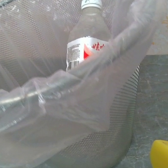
how far do I still have to push forward to be even with the crinkled liner bag @ (57, 112)
0.024m

What vertical jog, in the gripper's own frame, puts the fingertips in line with the crinkled liner bag @ (57, 112)?
0.007m up

What lateral correction lines the TCP up with the crinkled liner bag @ (57, 112)?
0.007m left

